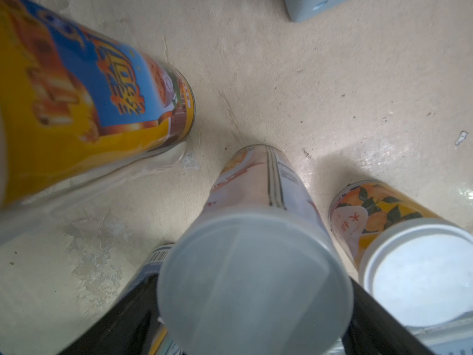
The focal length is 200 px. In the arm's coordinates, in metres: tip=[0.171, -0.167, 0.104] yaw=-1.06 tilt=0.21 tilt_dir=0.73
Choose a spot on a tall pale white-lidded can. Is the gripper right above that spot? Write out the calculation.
Tall pale white-lidded can: pixel (254, 276)
Going straight down, the gripper lands at: (255, 202)
Offset right in the picture ≈ 0.002 m
Offset up in the picture ≈ 0.029 m (measured in the arm's xy plane; from this camera angle, the point appears below the landing spot)
Picture right, in the arm's axes = (cos(yaw), sin(yaw)) = (cos(-1.06), sin(-1.06)) = (0.489, -0.872)
Picture up, in the arm's axes = (-sin(yaw), cos(yaw)) = (0.872, 0.489)
Move = offset right · picture right + offset up · picture up = 0.002 · (0.489, -0.872) + 0.029 · (0.872, 0.489) = (0.026, 0.012) m
New position = tip + move = (0.171, -0.167) + (0.026, 0.012) = (0.197, -0.155) m
Length of the move = √(0.026² + 0.012²) = 0.029 m
Lined up (within 0.02 m)? 0.029 ≥ 0.02, so no
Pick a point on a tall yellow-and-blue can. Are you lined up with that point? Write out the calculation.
Tall yellow-and-blue can: pixel (82, 100)
Going straight down, the gripper lands at: (255, 202)
Offset right in the picture ≈ -0.053 m
Offset up in the picture ≈ 0.078 m
Picture right, in the arm's axes = (cos(yaw), sin(yaw)) = (cos(-1.06), sin(-1.06)) = (0.489, -0.872)
Picture up, in the arm's axes = (-sin(yaw), cos(yaw)) = (0.872, 0.489)
Move = offset right · picture right + offset up · picture up = -0.053 · (0.489, -0.872) + 0.078 · (0.872, 0.489) = (0.042, 0.084) m
New position = tip + move = (0.171, -0.167) + (0.042, 0.084) = (0.213, -0.083) m
Length of the move = √(0.042² + 0.084²) = 0.094 m
Lined up (within 0.02 m)? 0.094 ≥ 0.02, so no
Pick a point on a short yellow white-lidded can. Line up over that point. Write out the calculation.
Short yellow white-lidded can: pixel (420, 271)
Going straight down, the gripper lands at: (255, 202)
Offset right in the picture ≈ 0.092 m
Offset up in the picture ≈ -0.004 m
Picture right, in the arm's axes = (cos(yaw), sin(yaw)) = (cos(-1.06), sin(-1.06)) = (0.489, -0.872)
Picture up, in the arm's axes = (-sin(yaw), cos(yaw)) = (0.872, 0.489)
Move = offset right · picture right + offset up · picture up = 0.092 · (0.489, -0.872) + (-0.004) · (0.872, 0.489) = (0.042, -0.082) m
New position = tip + move = (0.171, -0.167) + (0.042, -0.082) = (0.213, -0.249) m
Length of the move = √(0.042² + (-0.082)²) = 0.092 m
Lined up to begin with (within 0.02 m)? 0.092 ≥ 0.02, so no
